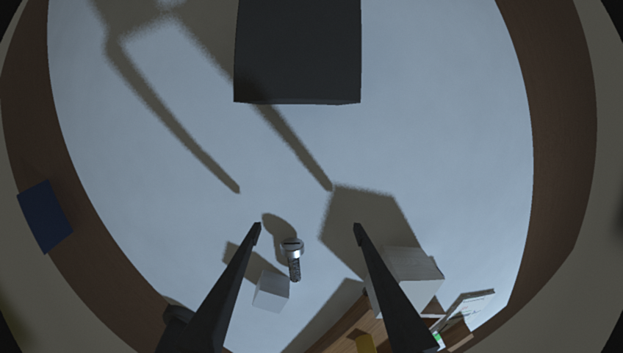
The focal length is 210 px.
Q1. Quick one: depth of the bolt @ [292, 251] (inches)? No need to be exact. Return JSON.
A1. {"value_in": 7}

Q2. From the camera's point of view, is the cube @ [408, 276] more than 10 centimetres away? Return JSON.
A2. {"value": true}

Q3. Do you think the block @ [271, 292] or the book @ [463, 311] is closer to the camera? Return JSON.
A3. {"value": "block"}

